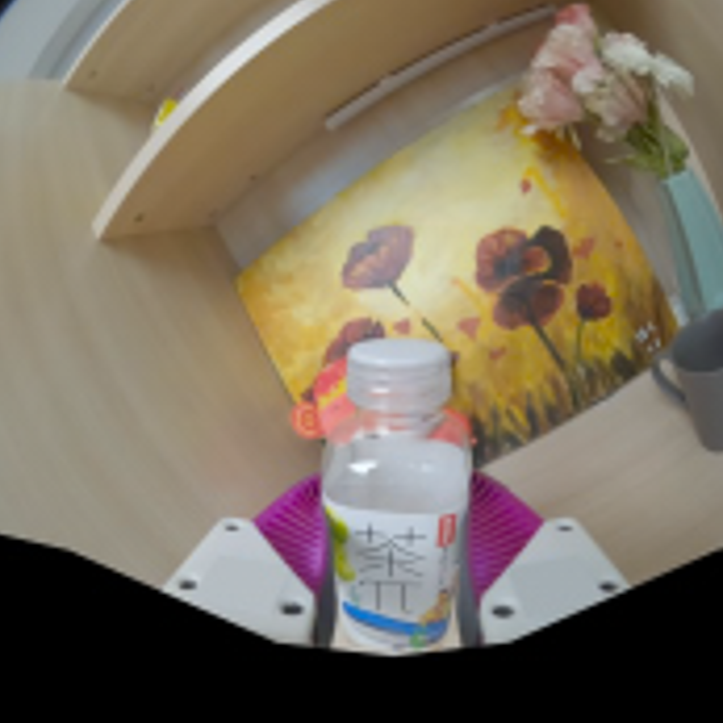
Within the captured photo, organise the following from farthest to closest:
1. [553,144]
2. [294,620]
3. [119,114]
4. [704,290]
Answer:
[119,114] → [553,144] → [704,290] → [294,620]

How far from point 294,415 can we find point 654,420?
1.326ft

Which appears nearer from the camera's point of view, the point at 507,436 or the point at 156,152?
the point at 156,152

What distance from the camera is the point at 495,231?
1.261 feet

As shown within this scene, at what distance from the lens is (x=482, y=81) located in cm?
37.0

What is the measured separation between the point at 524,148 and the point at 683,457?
15.22 inches

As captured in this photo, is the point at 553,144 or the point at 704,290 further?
the point at 553,144

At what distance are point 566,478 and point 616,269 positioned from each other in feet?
0.806

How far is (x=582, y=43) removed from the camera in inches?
7.13

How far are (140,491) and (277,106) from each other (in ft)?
1.333

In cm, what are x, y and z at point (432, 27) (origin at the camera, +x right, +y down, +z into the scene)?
(7.3, -38.5, 28.2)

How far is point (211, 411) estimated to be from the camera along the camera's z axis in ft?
1.258

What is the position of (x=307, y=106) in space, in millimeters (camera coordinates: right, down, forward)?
(-73, -300, 356)

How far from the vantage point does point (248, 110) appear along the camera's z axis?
0.296m

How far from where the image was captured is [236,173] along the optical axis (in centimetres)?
42.0

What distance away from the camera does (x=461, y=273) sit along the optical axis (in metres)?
0.407

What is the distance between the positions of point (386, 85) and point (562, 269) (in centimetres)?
32.4

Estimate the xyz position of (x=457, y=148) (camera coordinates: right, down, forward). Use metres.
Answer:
(0.114, -0.258, 0.380)

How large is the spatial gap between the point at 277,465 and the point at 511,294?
346 millimetres

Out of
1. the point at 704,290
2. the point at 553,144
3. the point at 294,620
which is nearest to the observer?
the point at 294,620

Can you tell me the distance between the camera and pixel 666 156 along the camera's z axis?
0.233m

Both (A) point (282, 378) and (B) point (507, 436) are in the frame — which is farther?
(A) point (282, 378)

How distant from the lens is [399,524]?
11.1 centimetres
